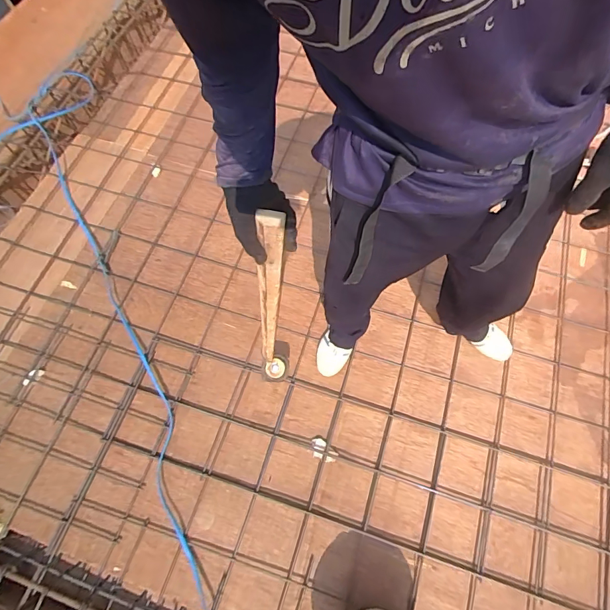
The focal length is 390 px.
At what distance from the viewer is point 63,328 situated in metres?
1.343

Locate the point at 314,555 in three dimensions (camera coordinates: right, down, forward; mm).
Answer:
(29, 659, 1065)

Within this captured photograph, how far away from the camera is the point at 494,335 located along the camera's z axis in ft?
3.682

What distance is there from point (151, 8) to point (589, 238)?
96.21 inches

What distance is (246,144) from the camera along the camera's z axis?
19.94 inches

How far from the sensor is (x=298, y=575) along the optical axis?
1056mm

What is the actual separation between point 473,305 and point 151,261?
3.558 feet

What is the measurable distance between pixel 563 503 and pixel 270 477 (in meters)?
0.818

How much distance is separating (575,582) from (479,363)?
590 millimetres

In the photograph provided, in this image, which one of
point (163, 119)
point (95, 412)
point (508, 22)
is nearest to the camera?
point (508, 22)

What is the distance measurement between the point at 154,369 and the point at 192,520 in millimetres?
438

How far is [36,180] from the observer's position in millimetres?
1719

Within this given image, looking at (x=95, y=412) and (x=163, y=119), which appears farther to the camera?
(x=163, y=119)

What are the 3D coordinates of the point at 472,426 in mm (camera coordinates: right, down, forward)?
(497, 355, 1136)

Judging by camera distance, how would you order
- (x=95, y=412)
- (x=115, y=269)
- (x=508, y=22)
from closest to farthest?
(x=508, y=22)
(x=95, y=412)
(x=115, y=269)

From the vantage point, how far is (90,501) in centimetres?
115.3

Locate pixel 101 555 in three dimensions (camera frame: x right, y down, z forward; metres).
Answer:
(-0.549, 0.677, 1.130)

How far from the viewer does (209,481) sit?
1.134 metres

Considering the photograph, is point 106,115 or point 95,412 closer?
point 95,412

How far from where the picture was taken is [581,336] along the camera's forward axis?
1.202 meters

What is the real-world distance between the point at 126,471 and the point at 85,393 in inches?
10.66

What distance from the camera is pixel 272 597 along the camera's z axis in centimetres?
104.6
